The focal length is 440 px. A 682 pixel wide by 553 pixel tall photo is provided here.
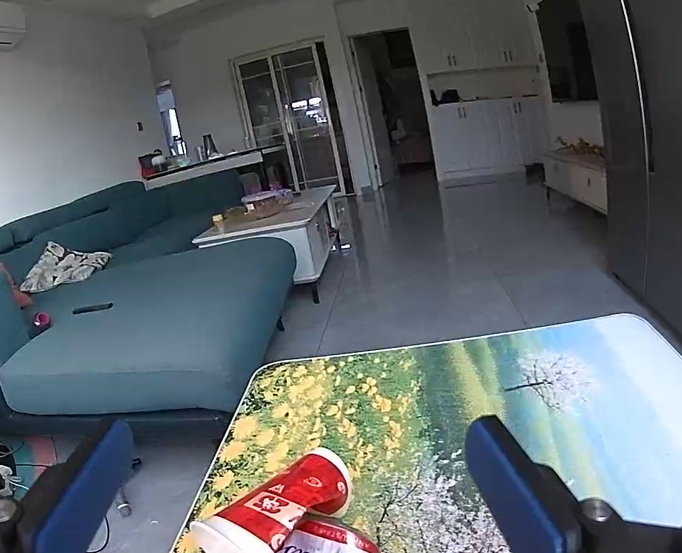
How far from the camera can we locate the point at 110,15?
3.045 m

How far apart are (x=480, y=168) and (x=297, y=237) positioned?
12.176ft

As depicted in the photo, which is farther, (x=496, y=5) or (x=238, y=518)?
(x=496, y=5)

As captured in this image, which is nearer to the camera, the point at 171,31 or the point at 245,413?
the point at 245,413

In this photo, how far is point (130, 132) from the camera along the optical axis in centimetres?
350.0

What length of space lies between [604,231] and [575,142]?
0.980 m

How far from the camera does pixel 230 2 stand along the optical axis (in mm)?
4098

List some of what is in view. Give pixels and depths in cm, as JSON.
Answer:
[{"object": "red paper cup", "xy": [273, 508], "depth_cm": 27.5}, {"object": "landscape-print table", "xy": [553, 427], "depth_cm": 39.0}, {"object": "teal sofa", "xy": [137, 313], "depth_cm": 113.7}]

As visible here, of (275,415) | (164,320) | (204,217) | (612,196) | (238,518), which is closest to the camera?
(238,518)

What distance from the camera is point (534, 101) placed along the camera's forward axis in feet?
14.935

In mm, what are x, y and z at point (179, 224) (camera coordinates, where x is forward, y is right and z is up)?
(2756, -1076, 359)

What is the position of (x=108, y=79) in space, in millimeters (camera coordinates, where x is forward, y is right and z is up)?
(3180, -2026, 1806)

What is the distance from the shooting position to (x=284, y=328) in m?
1.848

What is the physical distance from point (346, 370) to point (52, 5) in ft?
11.822

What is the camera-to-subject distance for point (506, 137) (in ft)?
15.627

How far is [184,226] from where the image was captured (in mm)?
2655

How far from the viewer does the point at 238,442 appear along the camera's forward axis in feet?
1.523

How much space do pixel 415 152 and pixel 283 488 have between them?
18.769 feet
